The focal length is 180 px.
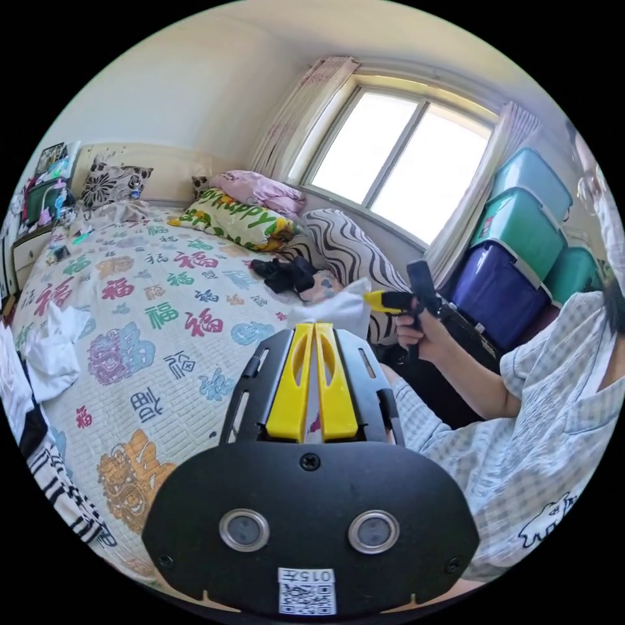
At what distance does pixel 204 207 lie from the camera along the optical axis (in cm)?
110.1

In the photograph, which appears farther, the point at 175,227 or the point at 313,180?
the point at 313,180

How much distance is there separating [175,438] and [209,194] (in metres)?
1.694

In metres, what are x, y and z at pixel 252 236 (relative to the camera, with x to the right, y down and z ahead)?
(-0.410, -0.540, 1.064)

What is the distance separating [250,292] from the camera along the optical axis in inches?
28.15

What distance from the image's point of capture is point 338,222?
40.94 inches

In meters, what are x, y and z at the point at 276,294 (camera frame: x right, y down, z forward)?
(-0.177, -0.114, 0.801)

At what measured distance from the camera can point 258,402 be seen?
0.227ft

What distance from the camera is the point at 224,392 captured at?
35.8 cm

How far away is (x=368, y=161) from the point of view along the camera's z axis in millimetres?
1242

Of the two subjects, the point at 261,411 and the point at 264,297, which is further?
the point at 264,297

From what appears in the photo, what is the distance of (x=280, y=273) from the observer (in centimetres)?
87.9

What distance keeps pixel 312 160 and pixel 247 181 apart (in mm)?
822

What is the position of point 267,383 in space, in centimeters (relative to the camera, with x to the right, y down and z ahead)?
(-2.2, 2.9, 7.8)

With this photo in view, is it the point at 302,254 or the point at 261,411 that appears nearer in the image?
the point at 261,411

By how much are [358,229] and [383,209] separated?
1.861 ft

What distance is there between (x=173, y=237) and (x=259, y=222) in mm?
550

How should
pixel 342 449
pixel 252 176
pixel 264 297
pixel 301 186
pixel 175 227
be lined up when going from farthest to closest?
pixel 301 186, pixel 252 176, pixel 175 227, pixel 264 297, pixel 342 449

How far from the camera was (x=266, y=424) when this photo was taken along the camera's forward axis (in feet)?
0.204

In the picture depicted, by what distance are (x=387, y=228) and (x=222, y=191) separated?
135.6 cm

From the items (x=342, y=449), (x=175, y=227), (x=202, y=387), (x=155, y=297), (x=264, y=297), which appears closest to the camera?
(x=342, y=449)

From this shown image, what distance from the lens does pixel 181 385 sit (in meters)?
0.317

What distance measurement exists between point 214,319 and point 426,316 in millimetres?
551
